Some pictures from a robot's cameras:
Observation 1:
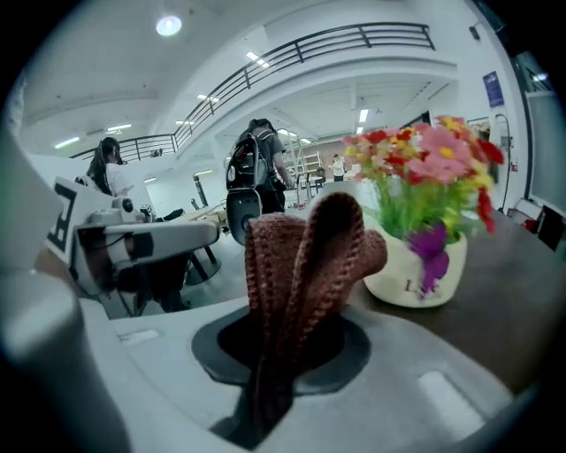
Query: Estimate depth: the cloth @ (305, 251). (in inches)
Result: 2.5
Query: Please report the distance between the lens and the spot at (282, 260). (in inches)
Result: 2.7
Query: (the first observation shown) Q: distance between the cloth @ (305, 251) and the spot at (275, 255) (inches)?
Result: 0.6
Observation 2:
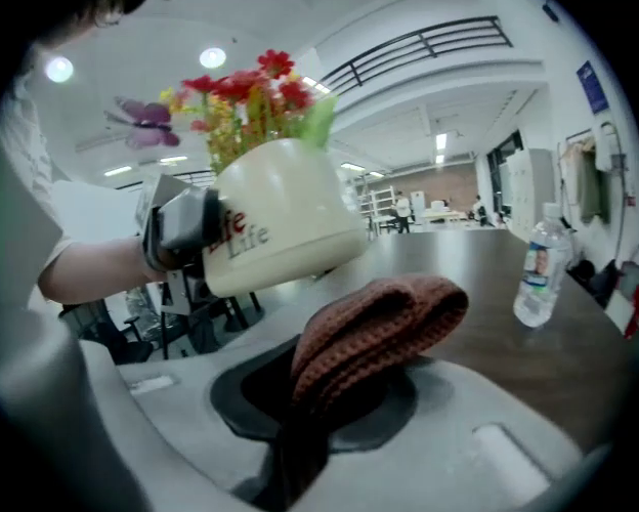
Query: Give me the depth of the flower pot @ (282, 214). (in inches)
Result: 2.6
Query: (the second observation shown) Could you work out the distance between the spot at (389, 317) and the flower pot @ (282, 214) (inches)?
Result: 2.6
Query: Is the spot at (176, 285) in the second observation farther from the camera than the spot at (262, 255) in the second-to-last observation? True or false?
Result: True
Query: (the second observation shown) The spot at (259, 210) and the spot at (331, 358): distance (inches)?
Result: 3.0
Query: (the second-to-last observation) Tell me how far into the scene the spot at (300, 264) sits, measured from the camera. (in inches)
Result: 2.5
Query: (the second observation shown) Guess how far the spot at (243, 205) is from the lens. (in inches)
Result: 2.7
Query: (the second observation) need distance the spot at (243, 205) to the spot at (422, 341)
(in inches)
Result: 4.1
